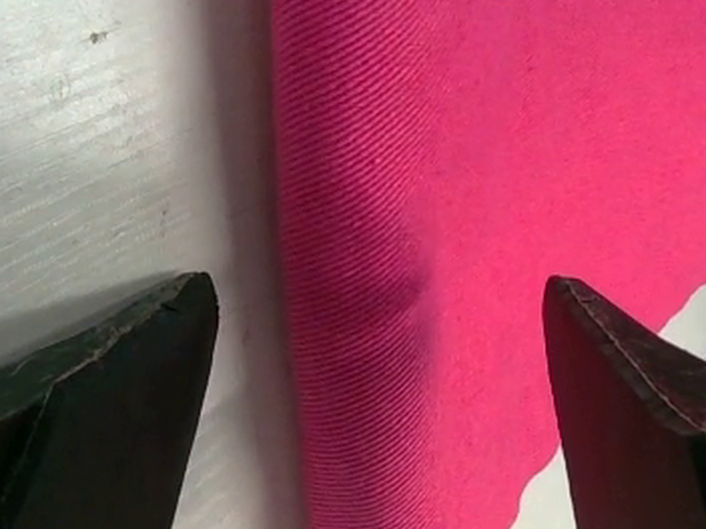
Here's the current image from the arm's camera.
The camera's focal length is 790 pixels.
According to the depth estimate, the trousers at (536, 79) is 19.6 cm from the camera.
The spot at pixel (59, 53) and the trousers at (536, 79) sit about 11.9 cm from each other.
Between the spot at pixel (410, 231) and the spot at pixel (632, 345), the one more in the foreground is the spot at pixel (632, 345).
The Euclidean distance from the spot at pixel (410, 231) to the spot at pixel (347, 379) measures 3.3 cm.
